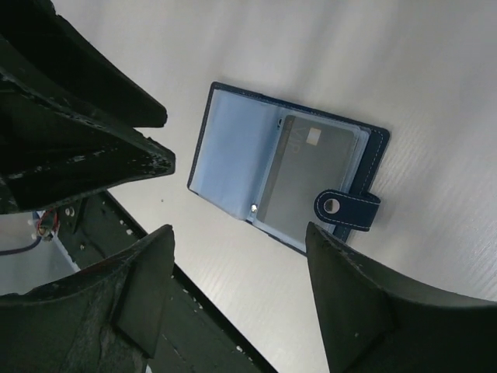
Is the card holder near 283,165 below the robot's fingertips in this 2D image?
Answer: No.
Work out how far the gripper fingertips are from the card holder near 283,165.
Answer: Approx. 0.095 m.
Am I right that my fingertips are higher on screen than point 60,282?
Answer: Yes.
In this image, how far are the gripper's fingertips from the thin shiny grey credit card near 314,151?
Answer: Approx. 0.097 m.
